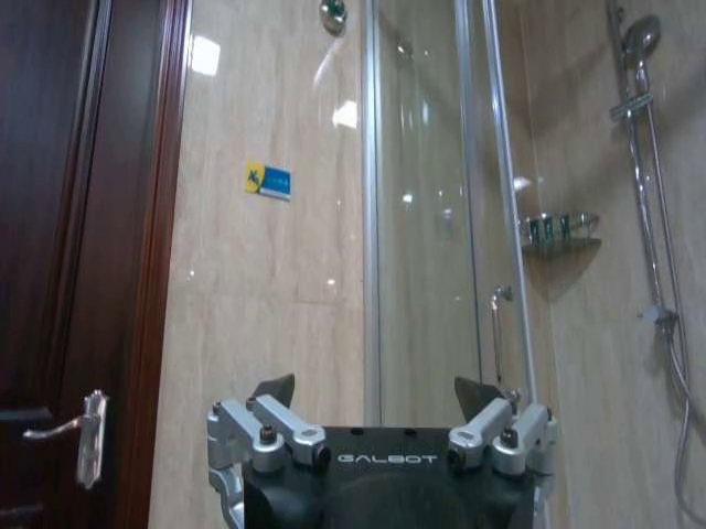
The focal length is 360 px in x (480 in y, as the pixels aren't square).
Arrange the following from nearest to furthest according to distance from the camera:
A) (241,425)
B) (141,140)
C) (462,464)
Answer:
(462,464)
(241,425)
(141,140)

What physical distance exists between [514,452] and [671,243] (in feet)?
4.496

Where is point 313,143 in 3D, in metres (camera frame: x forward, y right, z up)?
(1.057, -0.134, 0.276)

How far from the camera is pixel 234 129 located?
949 millimetres

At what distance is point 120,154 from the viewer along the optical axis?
890 millimetres

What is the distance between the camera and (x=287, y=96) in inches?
40.96

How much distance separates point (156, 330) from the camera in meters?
0.771

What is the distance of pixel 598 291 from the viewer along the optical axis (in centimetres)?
130.1

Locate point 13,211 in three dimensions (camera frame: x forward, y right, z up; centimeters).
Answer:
(77.6, -75.3, 9.4)

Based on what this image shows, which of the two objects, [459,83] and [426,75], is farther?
[426,75]

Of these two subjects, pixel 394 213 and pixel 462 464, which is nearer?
pixel 462 464

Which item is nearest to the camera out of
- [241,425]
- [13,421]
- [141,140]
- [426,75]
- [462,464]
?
[462,464]

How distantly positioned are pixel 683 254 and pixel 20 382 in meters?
1.749

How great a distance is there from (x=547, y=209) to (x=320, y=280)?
1.053m

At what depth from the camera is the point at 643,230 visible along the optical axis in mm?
1183

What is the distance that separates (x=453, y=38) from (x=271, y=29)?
20.68 inches

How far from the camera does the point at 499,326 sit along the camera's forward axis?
66.7 centimetres

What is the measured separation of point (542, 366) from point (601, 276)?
1.061 ft

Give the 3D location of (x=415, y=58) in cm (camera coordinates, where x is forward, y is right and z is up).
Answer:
(109.2, 17.0, 48.0)

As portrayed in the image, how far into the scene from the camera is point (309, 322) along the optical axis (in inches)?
37.67

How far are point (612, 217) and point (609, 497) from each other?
71.9cm

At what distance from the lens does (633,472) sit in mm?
1140

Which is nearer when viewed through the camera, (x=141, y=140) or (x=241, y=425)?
(x=241, y=425)
